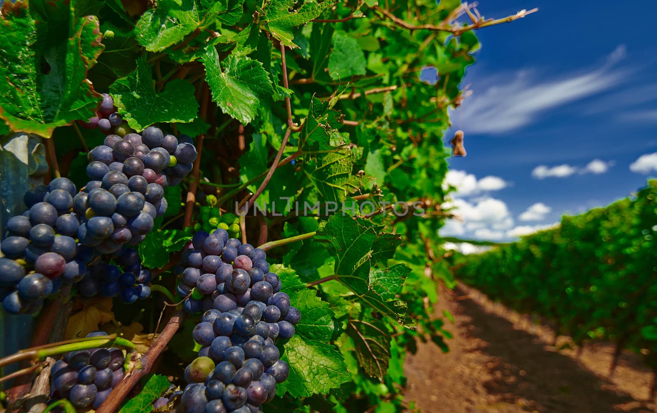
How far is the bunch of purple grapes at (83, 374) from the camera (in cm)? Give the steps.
Edge pixels: (50, 376), (123, 376)
True span ~ 5.1 cm
Apparent span = 123 - 50 = 73 px
Focal length ~ 360 px
Depth = focal length * true span / apparent span = 360 * 5.1 / 73 = 25.2 cm
